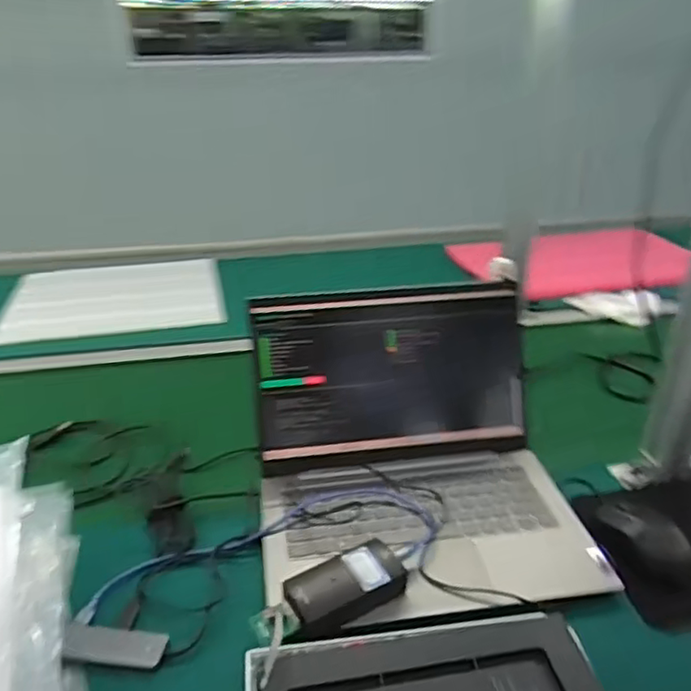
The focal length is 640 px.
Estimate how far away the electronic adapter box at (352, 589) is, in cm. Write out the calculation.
Endpoints: (294, 614), (401, 561)
True size ≈ 10.7 cm
Size in pixels = √((401 - 294)² + (614 - 561)²) = 119 px
Distance from the camera = focal length × true size / size in pixels = 640 × 10.7 / 119 = 57.5 cm
